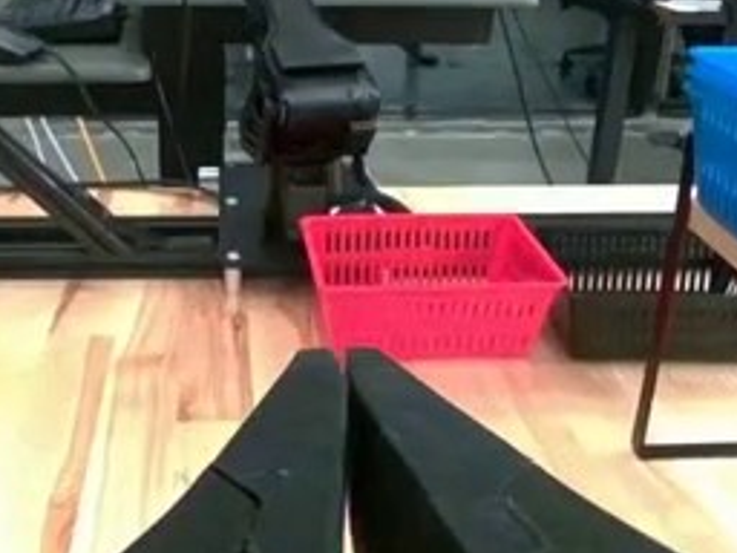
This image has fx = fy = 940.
[request] Between the red basket @ (410, 254) and the black basket @ (732, 326), how far is it?
[reply] 21 centimeters.
[request] How long do you think the red basket @ (410, 254) is?
[reply] 17 centimeters.
[request] How far does the black basket @ (732, 326) lie from the point of view of this shot?
[reply] 59 centimeters.
